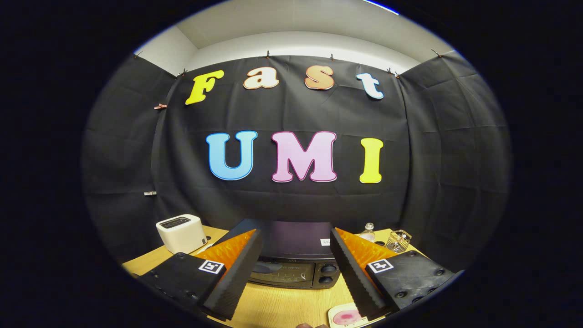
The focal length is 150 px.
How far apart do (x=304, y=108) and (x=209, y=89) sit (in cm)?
68.7

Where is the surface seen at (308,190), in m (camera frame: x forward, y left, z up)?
(0.812, -0.070, -0.127)

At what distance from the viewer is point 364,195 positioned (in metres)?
0.83

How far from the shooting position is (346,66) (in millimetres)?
813

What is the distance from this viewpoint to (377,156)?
32.94 inches

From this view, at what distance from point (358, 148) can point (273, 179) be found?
0.54m

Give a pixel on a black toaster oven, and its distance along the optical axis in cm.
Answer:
(292, 259), 26.1 cm

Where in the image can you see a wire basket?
(399, 241)

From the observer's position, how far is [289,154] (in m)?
0.80

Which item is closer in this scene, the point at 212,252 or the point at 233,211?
the point at 212,252

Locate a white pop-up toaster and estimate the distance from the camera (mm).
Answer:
[181,233], 387 mm

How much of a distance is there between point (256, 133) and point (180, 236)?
27.45 inches

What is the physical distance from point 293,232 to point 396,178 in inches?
33.12

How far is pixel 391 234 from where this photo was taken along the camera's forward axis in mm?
506

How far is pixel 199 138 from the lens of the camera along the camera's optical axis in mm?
768

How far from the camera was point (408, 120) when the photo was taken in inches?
33.30

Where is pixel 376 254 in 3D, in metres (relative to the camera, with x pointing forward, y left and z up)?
(0.076, -0.056, -0.067)

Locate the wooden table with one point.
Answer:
[282,303]

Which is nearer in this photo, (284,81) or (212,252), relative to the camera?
(212,252)

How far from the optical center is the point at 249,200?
0.79m

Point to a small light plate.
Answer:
(346, 315)

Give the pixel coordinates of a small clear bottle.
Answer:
[368,231]
